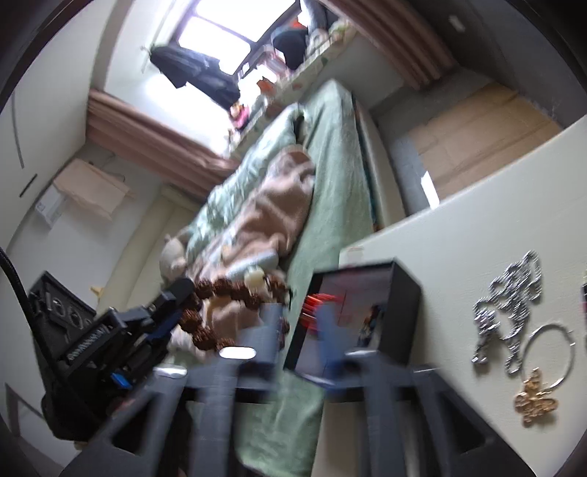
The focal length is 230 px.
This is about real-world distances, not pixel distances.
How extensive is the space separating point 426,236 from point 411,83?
1.414m

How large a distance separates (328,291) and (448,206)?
164 mm

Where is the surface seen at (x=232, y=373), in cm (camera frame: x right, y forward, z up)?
(-2.3, 6.9, -4.3)

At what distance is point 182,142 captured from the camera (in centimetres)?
167.2

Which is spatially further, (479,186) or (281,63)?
(281,63)

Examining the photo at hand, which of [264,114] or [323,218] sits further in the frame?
[264,114]

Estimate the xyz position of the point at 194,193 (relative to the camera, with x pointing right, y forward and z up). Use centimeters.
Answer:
(-106.2, 212.6, 61.0)

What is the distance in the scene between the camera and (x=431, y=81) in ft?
3.249

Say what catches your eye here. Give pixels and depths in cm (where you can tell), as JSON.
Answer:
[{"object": "red bead string", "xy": [316, 299]}, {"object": "gold charm", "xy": [533, 400]}, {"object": "silver chain", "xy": [510, 292]}, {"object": "box", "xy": [400, 292], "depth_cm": 15.6}, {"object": "cream table", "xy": [477, 235], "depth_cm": 16.1}, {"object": "thin silver ring", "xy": [548, 350]}]

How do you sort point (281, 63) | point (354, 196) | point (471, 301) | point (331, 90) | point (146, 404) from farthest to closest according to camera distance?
point (281, 63) → point (331, 90) → point (354, 196) → point (471, 301) → point (146, 404)

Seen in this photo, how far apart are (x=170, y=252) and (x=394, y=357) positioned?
1.559 metres

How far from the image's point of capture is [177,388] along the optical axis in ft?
0.197

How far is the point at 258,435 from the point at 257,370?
27.9cm

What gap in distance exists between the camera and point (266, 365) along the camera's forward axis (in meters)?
0.077

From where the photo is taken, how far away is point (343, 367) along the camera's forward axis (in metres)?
0.077

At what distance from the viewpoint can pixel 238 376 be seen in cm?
7.0

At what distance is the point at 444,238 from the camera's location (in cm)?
19.3

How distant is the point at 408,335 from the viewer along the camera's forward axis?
0.162 metres
